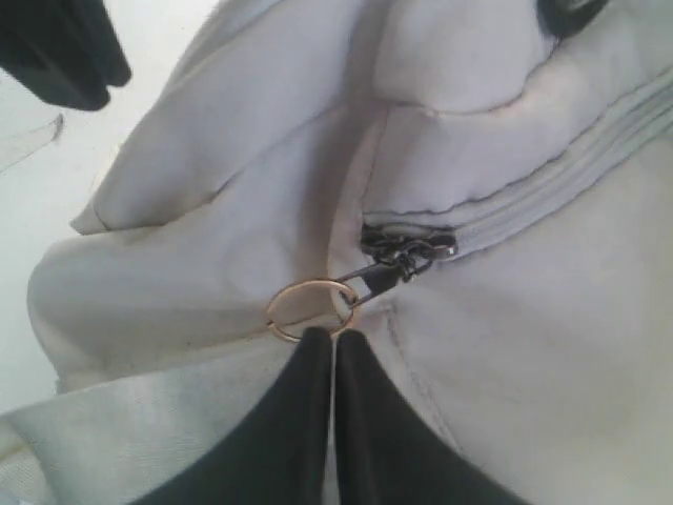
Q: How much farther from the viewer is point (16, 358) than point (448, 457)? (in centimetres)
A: 17cm.
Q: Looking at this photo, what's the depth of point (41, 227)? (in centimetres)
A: 26cm.
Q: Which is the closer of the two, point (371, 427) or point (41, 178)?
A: It looks like point (371, 427) is nearer.
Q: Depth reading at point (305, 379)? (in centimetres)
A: Estimated at 9cm.
